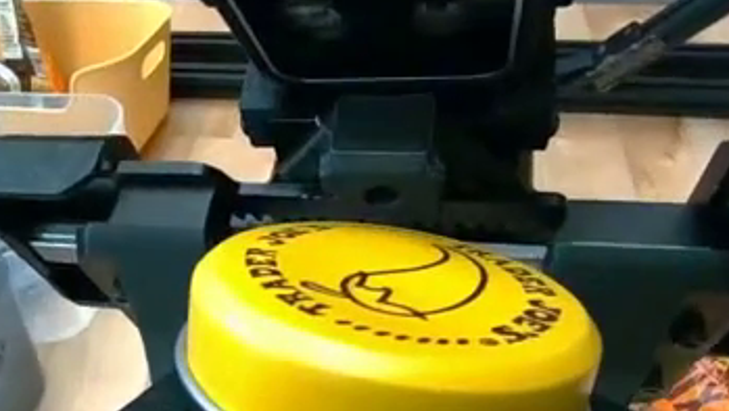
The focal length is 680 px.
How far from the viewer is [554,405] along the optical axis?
0.229 ft

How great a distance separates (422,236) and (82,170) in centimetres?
7.2

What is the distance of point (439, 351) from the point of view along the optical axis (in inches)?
2.64

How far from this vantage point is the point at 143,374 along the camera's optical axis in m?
0.35

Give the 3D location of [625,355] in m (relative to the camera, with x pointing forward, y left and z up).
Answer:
(0.119, -0.044, -0.026)

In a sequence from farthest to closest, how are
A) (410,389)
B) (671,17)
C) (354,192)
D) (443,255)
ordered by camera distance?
(671,17) > (354,192) > (443,255) > (410,389)

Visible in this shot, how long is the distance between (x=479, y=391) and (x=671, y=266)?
0.06 meters

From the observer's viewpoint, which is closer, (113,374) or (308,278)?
(308,278)

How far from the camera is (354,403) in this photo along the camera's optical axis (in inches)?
2.52

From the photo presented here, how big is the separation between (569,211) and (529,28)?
1.30 inches

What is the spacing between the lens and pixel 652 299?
0.11m

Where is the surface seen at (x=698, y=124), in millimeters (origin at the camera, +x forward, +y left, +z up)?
(531, -239, 57)

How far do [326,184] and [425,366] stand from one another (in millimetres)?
67

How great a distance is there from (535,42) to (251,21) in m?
0.05

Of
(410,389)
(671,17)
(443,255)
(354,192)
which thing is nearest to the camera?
(410,389)

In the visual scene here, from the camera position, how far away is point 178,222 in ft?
0.41

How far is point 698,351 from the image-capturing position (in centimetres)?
12.4

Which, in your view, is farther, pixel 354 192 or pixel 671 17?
pixel 671 17

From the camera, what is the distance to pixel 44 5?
49.7 centimetres

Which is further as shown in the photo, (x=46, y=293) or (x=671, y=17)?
(x=671, y=17)

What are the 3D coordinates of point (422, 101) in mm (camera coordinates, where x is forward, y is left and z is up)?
(132, -10, 19)

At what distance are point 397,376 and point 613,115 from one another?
51.2 centimetres

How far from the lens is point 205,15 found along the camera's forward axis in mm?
624
